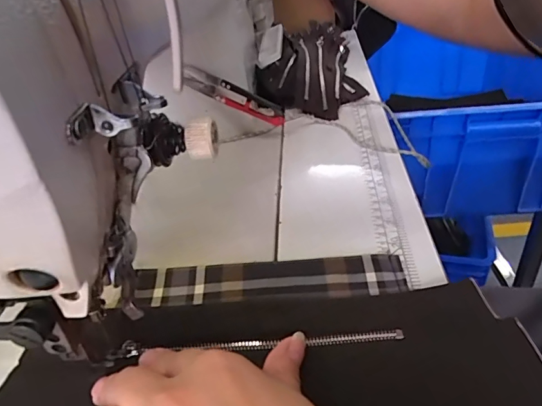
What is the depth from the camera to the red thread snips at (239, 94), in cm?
43.8
